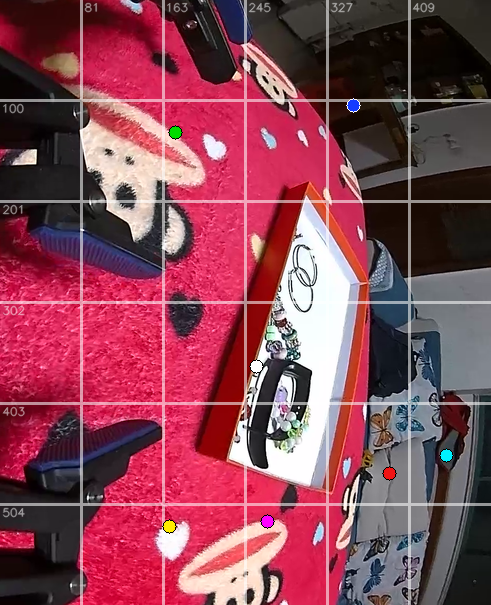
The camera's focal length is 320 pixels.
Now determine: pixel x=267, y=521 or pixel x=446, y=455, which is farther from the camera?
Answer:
Pixel x=446, y=455.
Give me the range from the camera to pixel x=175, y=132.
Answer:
It's about 9.2 in away.
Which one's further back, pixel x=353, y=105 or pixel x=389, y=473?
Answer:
My answer is pixel x=353, y=105.
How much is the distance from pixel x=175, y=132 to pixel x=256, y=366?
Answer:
Around 8.4 in, point to point.
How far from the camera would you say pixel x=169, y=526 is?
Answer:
It's roughly 6.9 in from the lens.
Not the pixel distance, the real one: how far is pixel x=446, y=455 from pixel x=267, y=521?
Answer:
Somewhere around 73.2 in.
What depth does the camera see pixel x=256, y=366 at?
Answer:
Looks like 10.6 in.
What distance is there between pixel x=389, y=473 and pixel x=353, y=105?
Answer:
Around 92.9 in.
